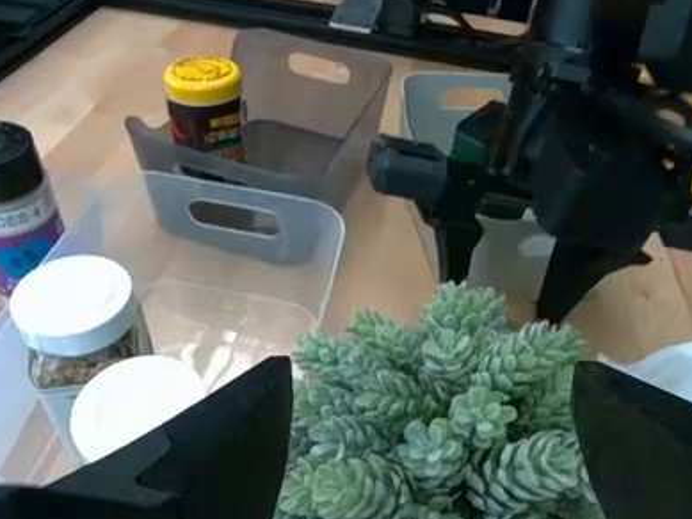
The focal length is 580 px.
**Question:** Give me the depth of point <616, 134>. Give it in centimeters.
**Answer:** 23.5 centimeters

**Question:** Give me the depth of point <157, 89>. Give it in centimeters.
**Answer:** 58.3 centimeters

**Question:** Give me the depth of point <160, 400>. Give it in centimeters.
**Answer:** 19.7 centimeters

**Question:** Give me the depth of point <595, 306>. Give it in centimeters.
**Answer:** 41.3 centimeters

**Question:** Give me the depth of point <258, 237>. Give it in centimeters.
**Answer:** 36.4 centimeters

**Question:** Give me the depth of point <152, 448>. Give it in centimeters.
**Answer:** 6.8 centimeters

